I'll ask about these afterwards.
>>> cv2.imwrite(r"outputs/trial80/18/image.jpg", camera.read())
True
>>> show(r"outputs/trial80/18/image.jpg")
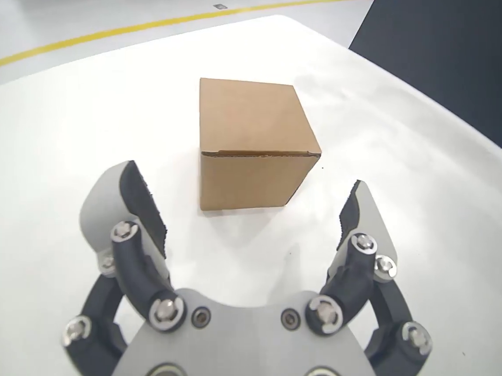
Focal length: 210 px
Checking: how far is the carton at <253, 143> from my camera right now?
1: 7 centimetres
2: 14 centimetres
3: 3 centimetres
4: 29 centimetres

2

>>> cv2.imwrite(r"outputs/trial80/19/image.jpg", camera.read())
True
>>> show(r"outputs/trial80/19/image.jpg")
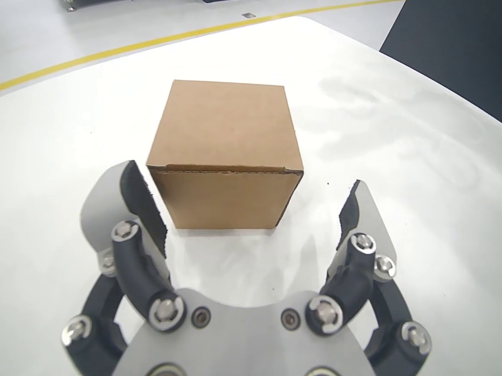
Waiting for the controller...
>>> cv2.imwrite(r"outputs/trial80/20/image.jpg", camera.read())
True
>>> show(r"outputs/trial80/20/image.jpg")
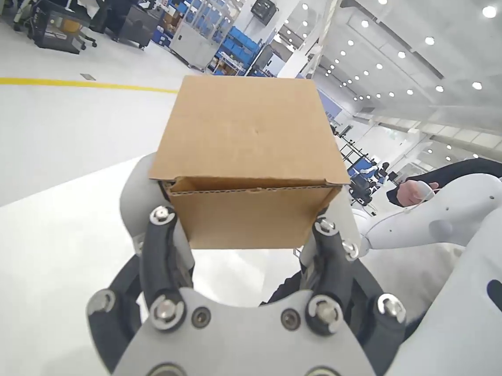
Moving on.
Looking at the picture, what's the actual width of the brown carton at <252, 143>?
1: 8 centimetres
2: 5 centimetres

1

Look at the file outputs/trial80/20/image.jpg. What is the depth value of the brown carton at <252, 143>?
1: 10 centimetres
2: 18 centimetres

1

